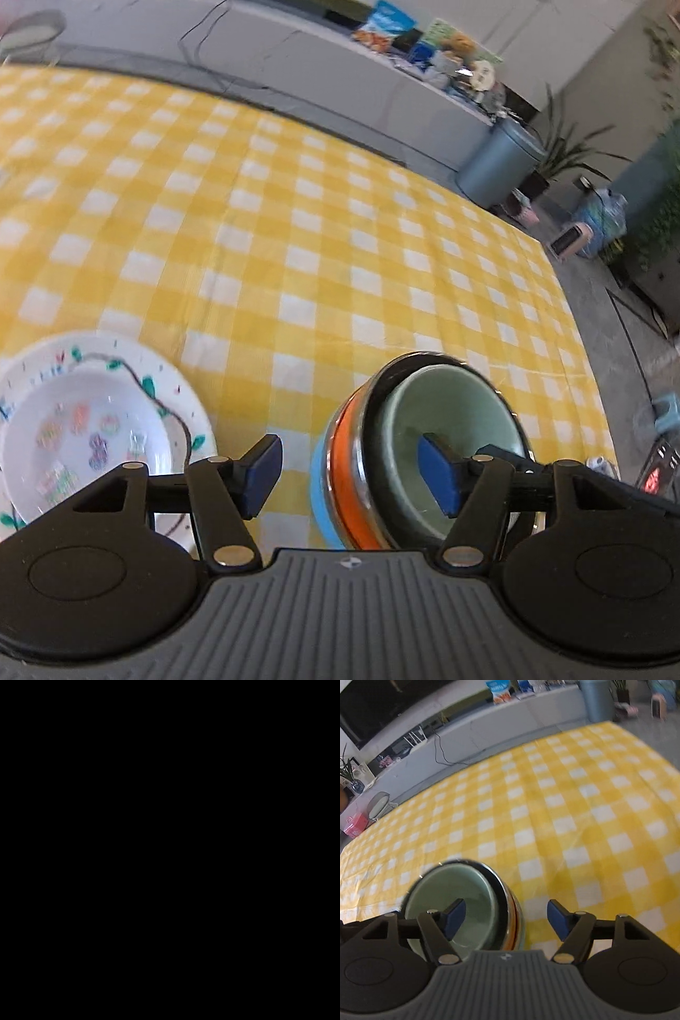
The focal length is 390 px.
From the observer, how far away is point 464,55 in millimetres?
1317

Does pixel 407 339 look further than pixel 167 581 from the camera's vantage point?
Yes

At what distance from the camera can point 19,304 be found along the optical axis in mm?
198

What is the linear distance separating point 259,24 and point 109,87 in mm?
1130

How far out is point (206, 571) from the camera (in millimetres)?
55

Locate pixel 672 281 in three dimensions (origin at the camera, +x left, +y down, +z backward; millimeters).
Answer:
(-2397, -438, -2036)

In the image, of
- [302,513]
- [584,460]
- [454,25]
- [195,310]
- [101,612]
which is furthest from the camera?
[454,25]

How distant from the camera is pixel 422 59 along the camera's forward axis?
1.368m

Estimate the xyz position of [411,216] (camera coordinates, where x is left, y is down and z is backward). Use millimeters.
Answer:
(-86, -152, -457)

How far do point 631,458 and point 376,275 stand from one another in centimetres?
151.8

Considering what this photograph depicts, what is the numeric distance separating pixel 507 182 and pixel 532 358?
4.333 feet

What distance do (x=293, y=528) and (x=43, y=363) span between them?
17.8 centimetres

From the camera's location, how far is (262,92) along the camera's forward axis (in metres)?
1.279

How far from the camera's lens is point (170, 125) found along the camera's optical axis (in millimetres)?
354

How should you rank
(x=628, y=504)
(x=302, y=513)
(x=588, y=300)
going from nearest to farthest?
(x=628, y=504)
(x=302, y=513)
(x=588, y=300)

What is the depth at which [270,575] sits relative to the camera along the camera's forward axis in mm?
54

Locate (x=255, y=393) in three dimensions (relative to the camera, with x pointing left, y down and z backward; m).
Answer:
(0.055, 0.035, -0.252)

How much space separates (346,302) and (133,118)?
0.315m

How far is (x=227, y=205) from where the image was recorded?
0.328m

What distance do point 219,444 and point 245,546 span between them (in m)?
0.173

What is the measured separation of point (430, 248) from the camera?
43.9cm

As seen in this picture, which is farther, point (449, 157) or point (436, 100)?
point (449, 157)
